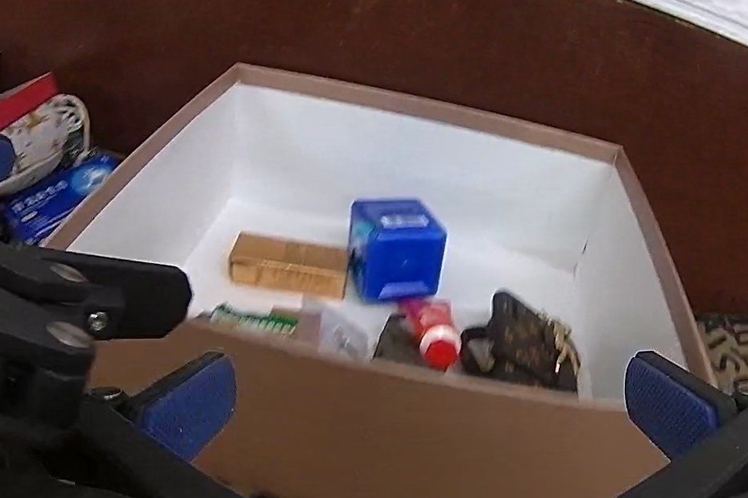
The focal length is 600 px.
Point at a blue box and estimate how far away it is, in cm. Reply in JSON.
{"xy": [397, 240], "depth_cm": 38.6}
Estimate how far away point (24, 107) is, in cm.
37.0
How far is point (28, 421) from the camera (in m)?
0.073
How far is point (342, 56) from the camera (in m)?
0.438
